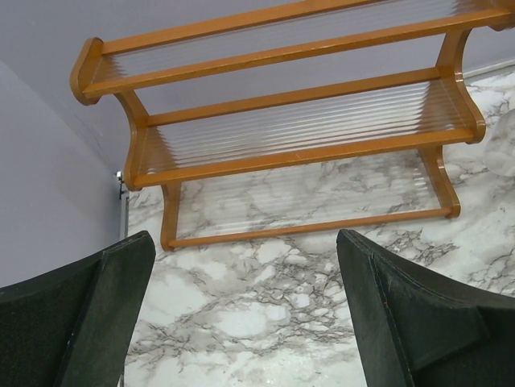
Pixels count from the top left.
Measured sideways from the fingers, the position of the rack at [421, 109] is 24.3 cm right.
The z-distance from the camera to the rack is 45.4 cm.
